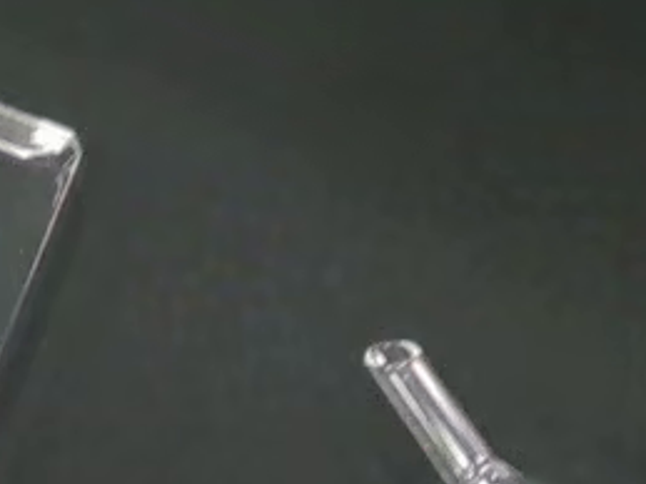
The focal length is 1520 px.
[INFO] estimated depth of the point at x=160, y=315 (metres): 0.339
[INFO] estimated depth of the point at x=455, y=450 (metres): 0.337
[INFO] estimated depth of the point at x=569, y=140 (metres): 0.410
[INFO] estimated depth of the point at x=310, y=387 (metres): 0.343
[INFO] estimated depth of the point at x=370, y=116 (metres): 0.388
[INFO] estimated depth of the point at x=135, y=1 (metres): 0.380
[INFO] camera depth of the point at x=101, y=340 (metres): 0.331
